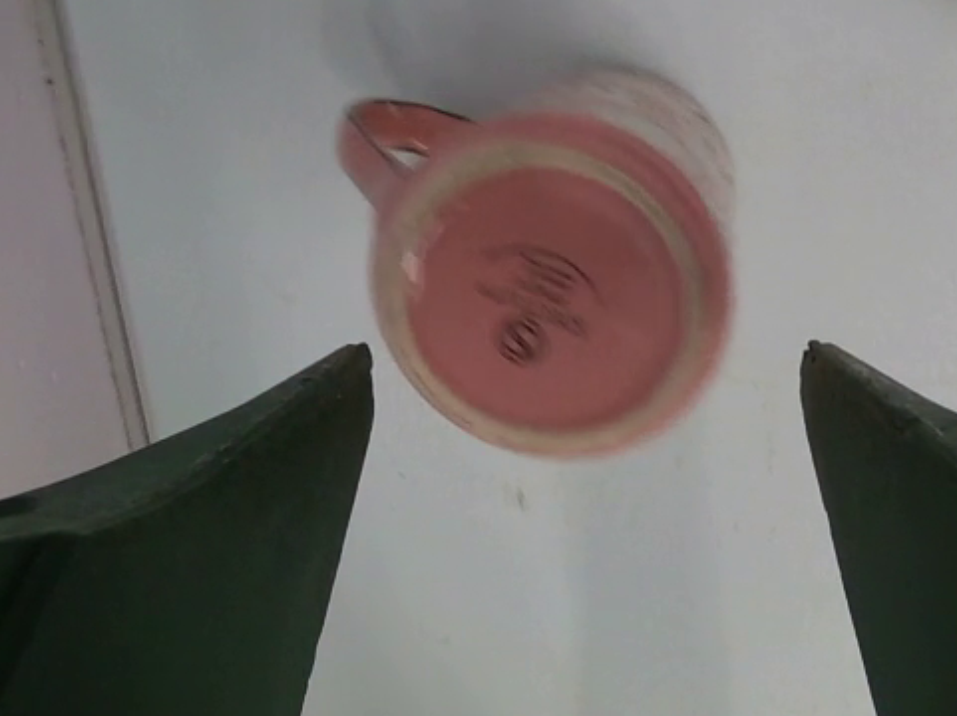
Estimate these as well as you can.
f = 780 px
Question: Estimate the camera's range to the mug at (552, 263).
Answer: Approximately 6.7 inches.

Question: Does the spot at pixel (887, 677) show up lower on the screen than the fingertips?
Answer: Yes.

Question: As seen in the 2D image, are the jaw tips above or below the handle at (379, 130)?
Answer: Below.

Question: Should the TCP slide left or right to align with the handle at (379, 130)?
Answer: Left.

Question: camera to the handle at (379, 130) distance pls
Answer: Approximately 9.4 inches.

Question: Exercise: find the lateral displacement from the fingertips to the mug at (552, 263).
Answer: Left by 0.3 inches.

